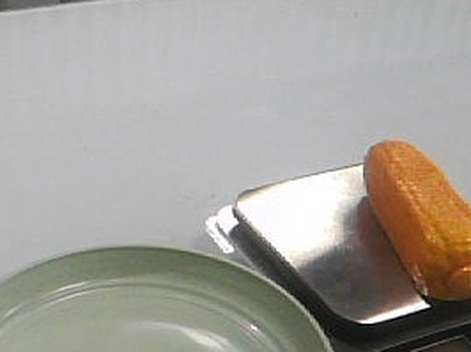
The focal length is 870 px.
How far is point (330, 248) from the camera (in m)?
0.50
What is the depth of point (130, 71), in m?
0.79
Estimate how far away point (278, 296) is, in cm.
47.8
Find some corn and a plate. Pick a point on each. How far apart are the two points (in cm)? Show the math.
Corn: pixel (436, 230), depth ~ 45.4 cm
Plate: pixel (156, 313), depth ~ 49.6 cm
Offset across the image ~ 15.4 cm
Depth offset = 49.6 - 45.4 = 4.2 cm
Total distance = sqrt(offset across the image**2 + depth offset**2) = sqrt(15.4**2 + 4.2**2) = 16.0 cm
